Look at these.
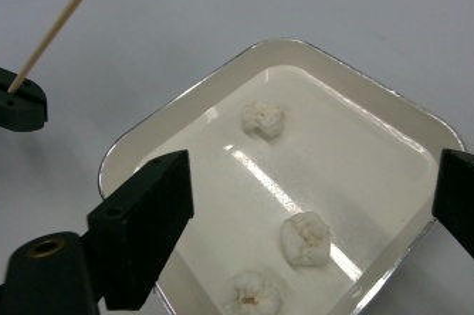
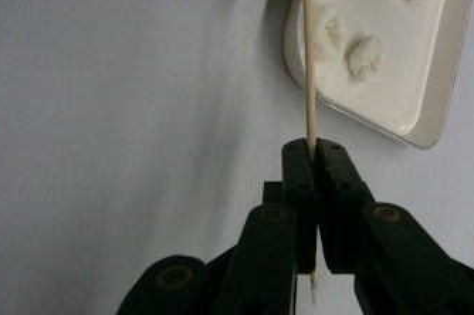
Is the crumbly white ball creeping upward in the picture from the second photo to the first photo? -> no
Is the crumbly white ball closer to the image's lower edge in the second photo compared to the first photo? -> no
